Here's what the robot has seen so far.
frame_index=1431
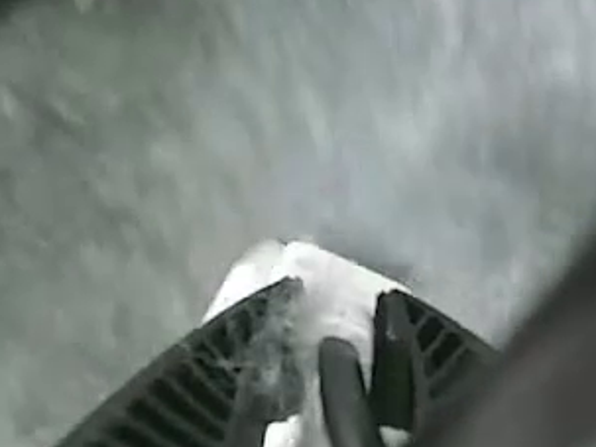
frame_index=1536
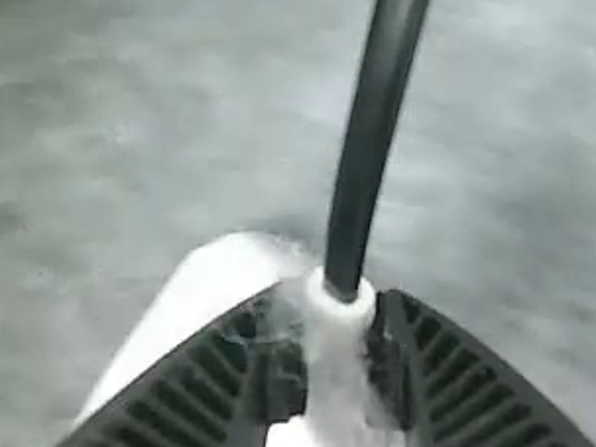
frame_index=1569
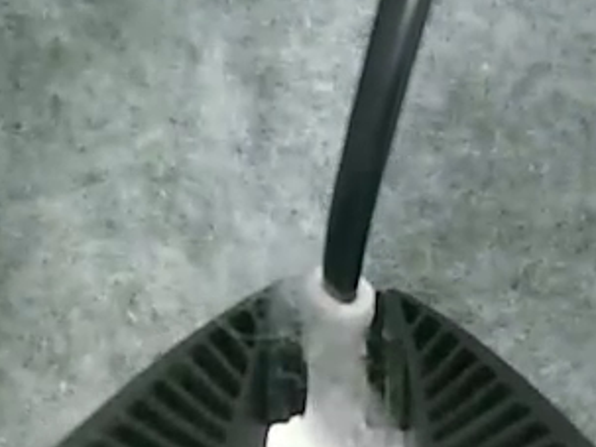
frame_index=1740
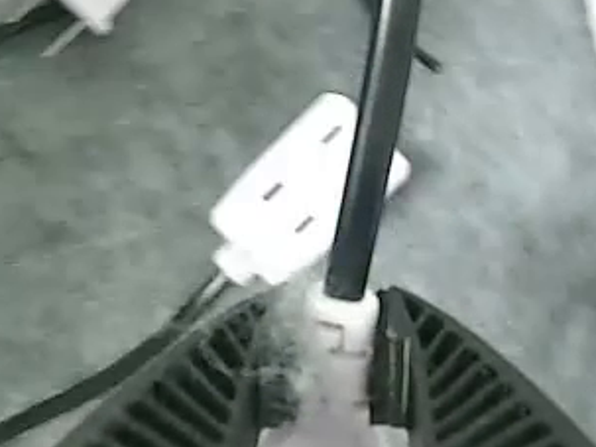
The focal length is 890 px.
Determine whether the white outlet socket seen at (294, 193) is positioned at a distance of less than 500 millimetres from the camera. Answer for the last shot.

yes

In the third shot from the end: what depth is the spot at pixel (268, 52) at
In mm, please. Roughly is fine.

187 millimetres

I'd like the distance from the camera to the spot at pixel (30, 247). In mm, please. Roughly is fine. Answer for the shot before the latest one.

171 millimetres

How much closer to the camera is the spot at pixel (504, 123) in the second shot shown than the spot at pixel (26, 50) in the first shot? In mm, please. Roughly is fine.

27 millimetres

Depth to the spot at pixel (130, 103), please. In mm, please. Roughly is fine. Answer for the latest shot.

267 millimetres

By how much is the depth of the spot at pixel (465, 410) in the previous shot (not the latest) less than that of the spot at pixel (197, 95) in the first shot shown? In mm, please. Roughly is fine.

104 millimetres

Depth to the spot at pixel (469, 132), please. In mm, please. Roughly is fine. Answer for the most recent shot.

268 millimetres

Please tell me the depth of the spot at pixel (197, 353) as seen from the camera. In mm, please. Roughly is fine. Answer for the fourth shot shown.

116 millimetres

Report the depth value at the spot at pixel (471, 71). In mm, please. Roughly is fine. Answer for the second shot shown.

183 millimetres

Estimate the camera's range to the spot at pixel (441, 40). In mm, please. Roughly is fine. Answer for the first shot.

202 millimetres

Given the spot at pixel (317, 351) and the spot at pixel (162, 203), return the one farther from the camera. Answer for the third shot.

the spot at pixel (162, 203)

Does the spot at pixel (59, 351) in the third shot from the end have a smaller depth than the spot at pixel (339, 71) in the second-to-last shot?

no

